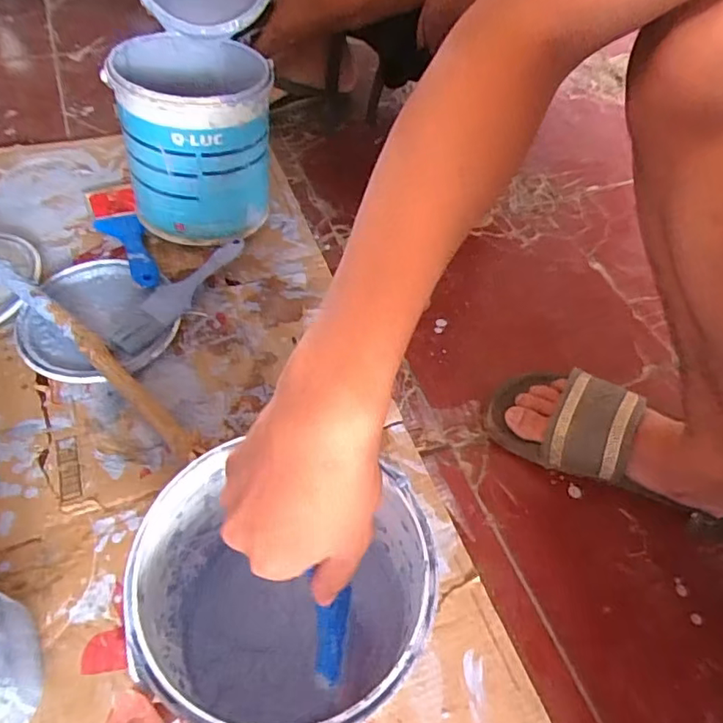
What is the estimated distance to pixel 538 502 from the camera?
566mm

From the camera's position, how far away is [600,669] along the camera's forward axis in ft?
1.580

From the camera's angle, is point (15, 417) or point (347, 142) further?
point (347, 142)

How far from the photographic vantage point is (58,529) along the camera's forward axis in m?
0.514

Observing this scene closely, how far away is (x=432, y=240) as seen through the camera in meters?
0.279

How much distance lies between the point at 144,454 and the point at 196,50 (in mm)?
503

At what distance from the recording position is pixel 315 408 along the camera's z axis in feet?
0.814

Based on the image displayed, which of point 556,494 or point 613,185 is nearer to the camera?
point 556,494

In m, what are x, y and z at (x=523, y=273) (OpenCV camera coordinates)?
(0.219, -0.120, 0.761)

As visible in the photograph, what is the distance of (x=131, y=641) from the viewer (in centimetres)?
30.5

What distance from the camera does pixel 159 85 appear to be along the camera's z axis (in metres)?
0.739

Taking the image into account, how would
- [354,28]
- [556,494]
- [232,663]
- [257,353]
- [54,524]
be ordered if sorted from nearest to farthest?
1. [232,663]
2. [54,524]
3. [556,494]
4. [257,353]
5. [354,28]

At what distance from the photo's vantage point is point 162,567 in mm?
381

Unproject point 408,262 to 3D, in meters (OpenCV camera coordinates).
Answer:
(0.023, -0.048, 0.268)

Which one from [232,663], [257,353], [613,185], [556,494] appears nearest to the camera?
[232,663]

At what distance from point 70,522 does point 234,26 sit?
0.602 metres

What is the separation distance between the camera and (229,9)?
2.612 ft

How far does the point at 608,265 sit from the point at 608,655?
0.507 m

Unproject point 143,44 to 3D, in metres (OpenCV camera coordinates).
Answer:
(-0.262, -0.381, 0.673)

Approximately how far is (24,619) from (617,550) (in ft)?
1.737

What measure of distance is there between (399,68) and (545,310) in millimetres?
441

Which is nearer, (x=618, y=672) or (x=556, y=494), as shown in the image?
(x=618, y=672)

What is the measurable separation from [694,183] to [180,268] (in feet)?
1.956
